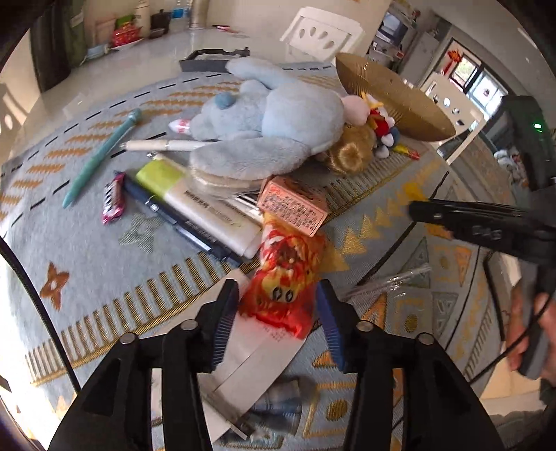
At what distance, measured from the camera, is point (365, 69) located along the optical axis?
321mm

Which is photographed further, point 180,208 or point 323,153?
point 323,153

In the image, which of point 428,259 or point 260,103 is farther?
point 428,259

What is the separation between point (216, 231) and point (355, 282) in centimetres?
11.3

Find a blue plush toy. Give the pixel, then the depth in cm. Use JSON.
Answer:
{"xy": [263, 117], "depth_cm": 14.6}

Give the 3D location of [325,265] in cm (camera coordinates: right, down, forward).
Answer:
(3.8, 2.6, 16.0)

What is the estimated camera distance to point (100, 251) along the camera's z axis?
12.3 centimetres

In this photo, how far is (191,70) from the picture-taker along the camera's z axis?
0.268m

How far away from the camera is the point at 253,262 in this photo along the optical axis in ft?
0.487

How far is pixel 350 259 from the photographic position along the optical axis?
0.548ft

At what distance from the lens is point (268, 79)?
0.160 meters

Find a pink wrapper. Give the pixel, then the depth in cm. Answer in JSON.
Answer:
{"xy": [112, 201], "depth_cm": 13.2}

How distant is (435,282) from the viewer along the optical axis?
7.00 inches

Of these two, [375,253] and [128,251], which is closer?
[128,251]

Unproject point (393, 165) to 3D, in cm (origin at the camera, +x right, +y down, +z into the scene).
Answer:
(16.1, -9.1, 25.0)

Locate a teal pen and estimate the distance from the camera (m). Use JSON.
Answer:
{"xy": [101, 156], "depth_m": 0.151}

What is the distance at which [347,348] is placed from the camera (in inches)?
2.52

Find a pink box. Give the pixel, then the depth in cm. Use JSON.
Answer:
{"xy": [296, 204], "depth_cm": 12.3}

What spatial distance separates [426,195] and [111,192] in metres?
0.359

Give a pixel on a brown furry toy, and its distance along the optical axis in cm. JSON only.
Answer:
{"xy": [350, 150], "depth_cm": 16.5}

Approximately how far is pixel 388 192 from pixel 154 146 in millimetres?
253

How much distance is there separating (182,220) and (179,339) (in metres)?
0.096
